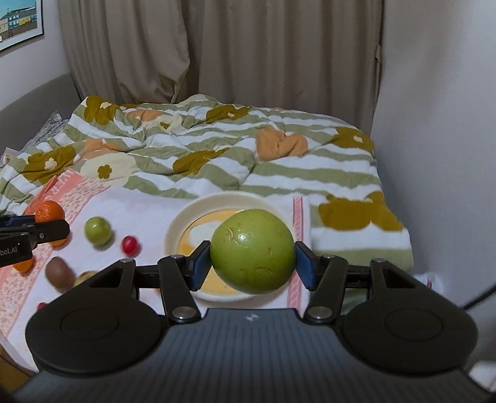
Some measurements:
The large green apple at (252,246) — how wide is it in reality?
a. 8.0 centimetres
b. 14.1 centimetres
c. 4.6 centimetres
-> c. 4.6 centimetres
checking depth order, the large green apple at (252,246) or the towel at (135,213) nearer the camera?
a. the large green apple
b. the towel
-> a. the large green apple
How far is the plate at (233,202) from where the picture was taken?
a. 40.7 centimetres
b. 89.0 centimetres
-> a. 40.7 centimetres
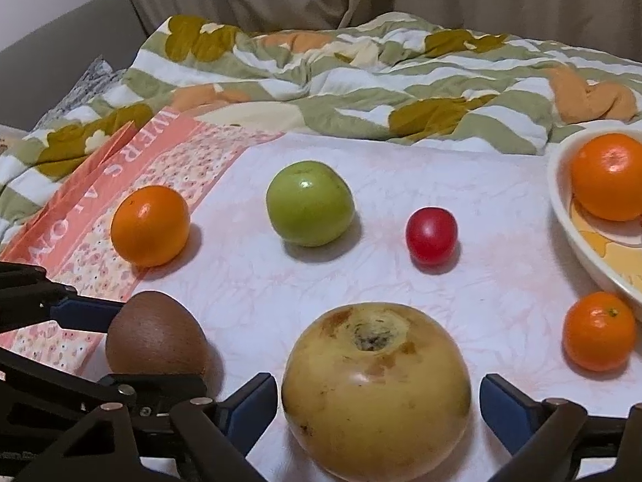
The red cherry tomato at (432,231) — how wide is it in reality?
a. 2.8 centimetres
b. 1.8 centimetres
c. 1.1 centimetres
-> a. 2.8 centimetres
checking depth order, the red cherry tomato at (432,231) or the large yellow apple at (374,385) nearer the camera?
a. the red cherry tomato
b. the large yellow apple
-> b. the large yellow apple
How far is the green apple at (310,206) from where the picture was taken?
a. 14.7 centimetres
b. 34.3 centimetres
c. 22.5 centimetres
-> c. 22.5 centimetres
